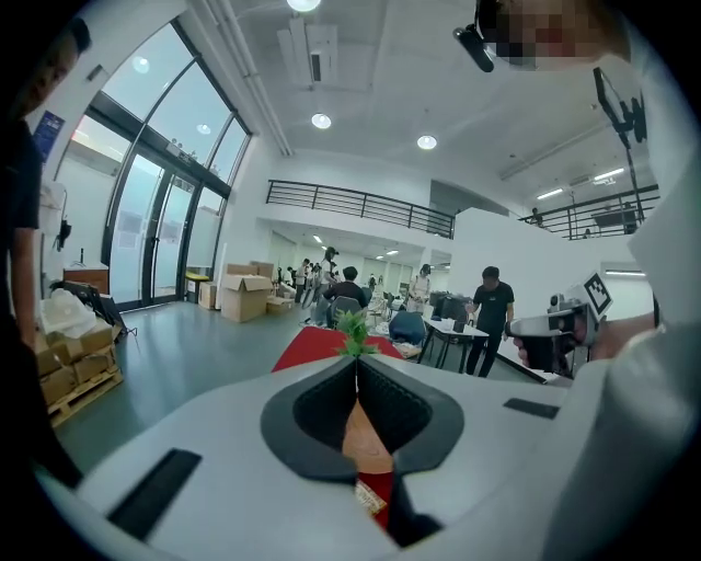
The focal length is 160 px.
(1) Tell me how far into the scene point (x=314, y=133) sits, measured from the camera. Report lengths in m. Round it.
Solution: 4.0 metres
(2) Length of the straight line joining point (x=296, y=225) and point (x=392, y=156), in m? Round it.
Solution: 3.8 metres
(3) How far away from the viewer does point (x=392, y=156) sit, in m? Round it.
Solution: 4.5 metres
(4) How far apart, point to point, are point (x=314, y=133) and point (x=202, y=265), in m? Round it.
Solution: 4.8 metres
(5) camera to point (x=285, y=307) distance pls
Report lengths in m. Round it.
Solution: 3.6 metres
(6) Can you measure point (x=469, y=272) to point (x=285, y=307), in m? Round it.
Solution: 4.8 metres
(7) Find the distance between point (x=202, y=265) and the camera. Report lengths in m. Round it.
Solution: 2.9 metres
